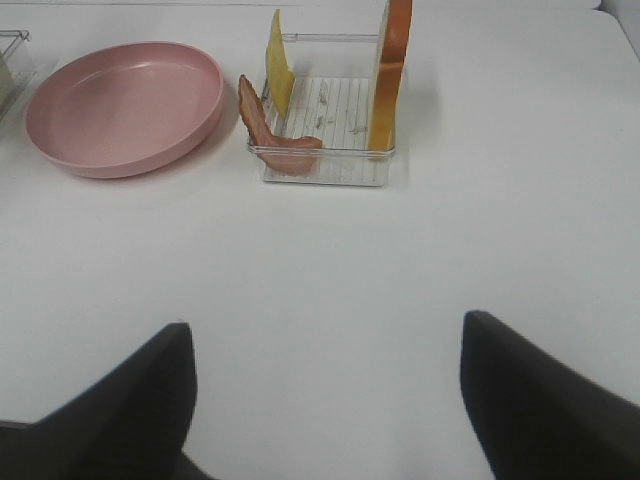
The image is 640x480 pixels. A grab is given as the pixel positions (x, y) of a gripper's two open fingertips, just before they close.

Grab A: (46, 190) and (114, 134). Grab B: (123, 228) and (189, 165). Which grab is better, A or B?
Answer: A

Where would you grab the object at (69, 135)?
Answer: [[48, 184], [111, 138]]

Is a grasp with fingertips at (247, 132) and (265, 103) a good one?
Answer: No

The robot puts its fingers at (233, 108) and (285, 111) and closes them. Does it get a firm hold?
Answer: Yes

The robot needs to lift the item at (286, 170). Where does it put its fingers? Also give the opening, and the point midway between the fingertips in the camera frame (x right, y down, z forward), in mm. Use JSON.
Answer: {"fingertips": [[234, 120], [331, 110]], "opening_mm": 90, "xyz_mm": [-34, -98, 461]}

